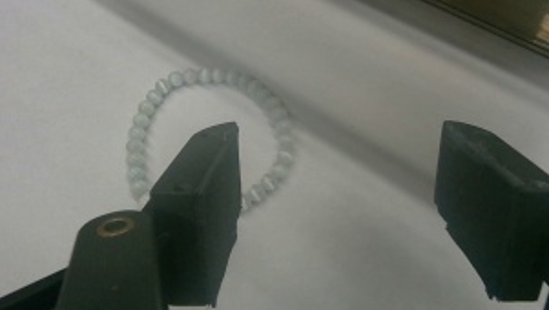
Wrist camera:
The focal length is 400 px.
[INFO] estimated depth of the spot at pixel 259,168: 0.14 metres
[INFO] range to the spot at pixel 320,245: 0.13 metres
[INFO] est. distance the spot at pixel 259,110 to the spot at pixel 427,247: 0.08 metres
[INFO] measured depth of the spot at pixel 259,110: 0.16 metres
[INFO] Distance (the spot at pixel 212,81, the spot at pixel 320,245): 0.08 metres
